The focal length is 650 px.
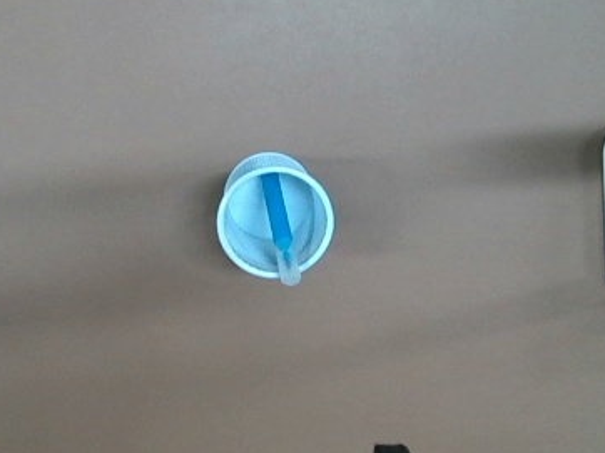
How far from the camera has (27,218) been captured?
577mm

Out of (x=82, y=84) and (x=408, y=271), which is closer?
(x=82, y=84)

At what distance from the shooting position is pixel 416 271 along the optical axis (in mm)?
621

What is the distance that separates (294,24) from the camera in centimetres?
55.9

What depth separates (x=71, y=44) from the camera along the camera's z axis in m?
0.545

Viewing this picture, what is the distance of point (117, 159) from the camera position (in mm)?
572

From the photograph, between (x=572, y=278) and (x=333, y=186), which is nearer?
(x=333, y=186)

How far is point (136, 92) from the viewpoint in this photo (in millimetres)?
560

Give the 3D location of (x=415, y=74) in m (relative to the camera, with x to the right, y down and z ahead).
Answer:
(0.097, -0.133, 0.578)

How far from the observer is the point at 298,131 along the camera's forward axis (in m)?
0.581

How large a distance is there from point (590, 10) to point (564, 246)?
208 mm

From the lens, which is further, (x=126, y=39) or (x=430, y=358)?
(x=430, y=358)

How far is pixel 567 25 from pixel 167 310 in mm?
436

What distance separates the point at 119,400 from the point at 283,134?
12.09 inches

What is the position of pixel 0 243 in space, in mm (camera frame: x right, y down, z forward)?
(-284, 16, 580)

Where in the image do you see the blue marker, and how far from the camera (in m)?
(281, 219), 0.565 m

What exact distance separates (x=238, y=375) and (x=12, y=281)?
0.236 m

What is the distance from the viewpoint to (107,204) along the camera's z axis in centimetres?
58.1
